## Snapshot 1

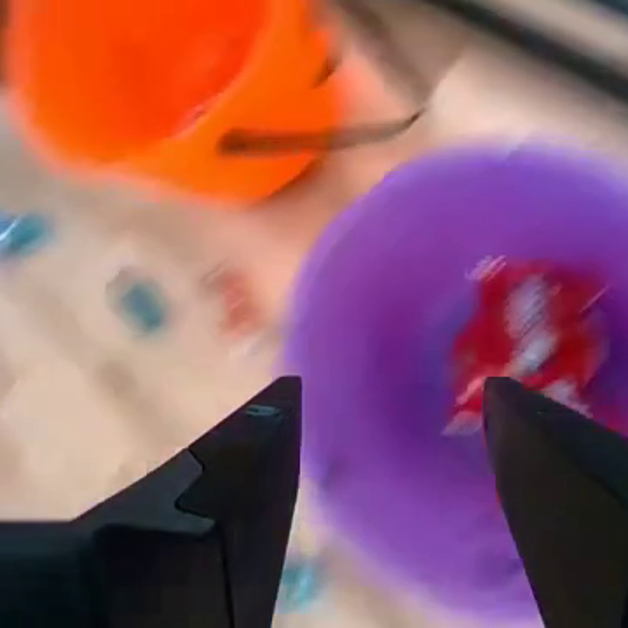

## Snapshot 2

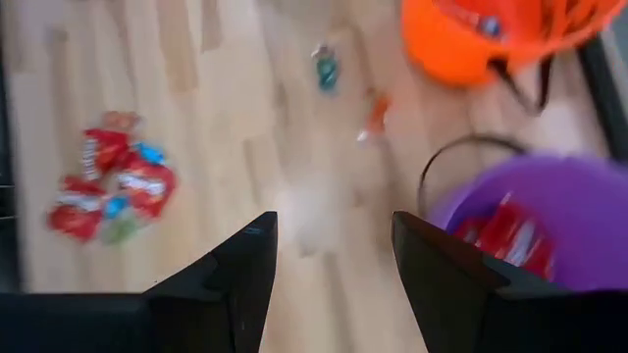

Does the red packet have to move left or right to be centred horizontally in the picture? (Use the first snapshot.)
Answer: left
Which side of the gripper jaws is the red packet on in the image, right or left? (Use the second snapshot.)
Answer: left
